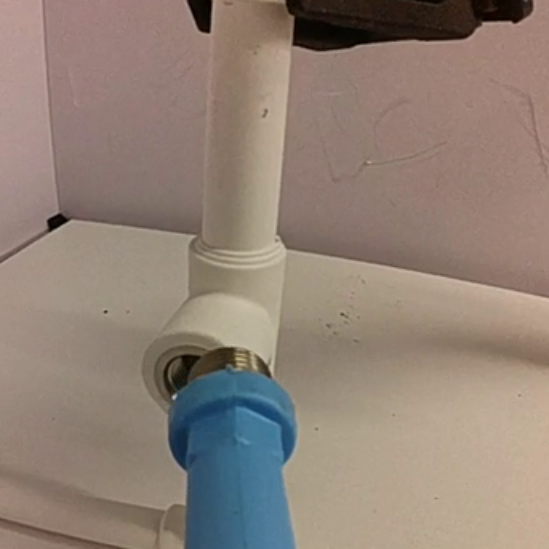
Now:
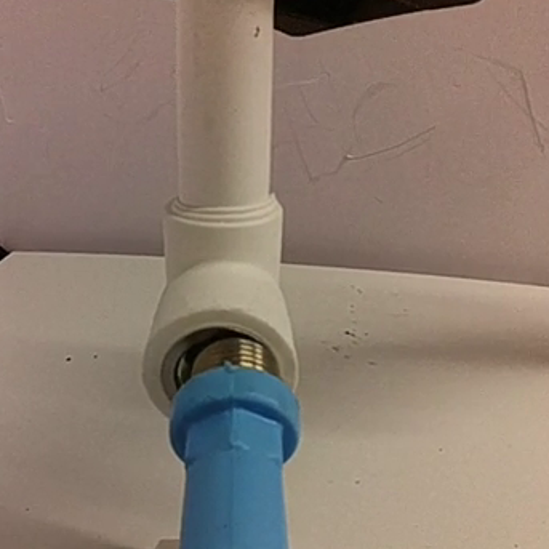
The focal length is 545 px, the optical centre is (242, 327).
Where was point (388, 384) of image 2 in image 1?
[365, 360]
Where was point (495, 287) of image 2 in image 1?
[489, 291]
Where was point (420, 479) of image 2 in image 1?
[370, 436]
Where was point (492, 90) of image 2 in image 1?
[501, 112]
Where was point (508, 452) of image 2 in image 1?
[453, 427]
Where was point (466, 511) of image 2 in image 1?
[402, 466]
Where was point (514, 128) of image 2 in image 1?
[520, 148]
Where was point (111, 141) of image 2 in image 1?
[163, 131]
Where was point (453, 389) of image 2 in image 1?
[421, 371]
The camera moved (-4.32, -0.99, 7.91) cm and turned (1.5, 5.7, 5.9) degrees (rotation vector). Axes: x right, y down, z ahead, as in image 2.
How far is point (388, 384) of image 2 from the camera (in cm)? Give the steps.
In image 1: (365, 360)
Lens distortion: small
With the camera's turn undone = (365, 360) rotated by (-1.5, -5.7, -5.9) degrees = (313, 364)
Shift in x = 313 − 388 = -75 px
Pixels from centre = 313 − 242 = 71 px
Depth = (focal length × move right − pixels from centre × move ahead) / shift = (545 × (-4.32) − 71 × 7.91) / (-75) = (-2354.4 − 561.61) / (-75) = -2916.01 / (-75) = 38.9 cm
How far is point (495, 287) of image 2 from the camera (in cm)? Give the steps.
In image 1: (489, 291)
Lens distortion: too large to triangulate
Depth ≈ 51.1 cm
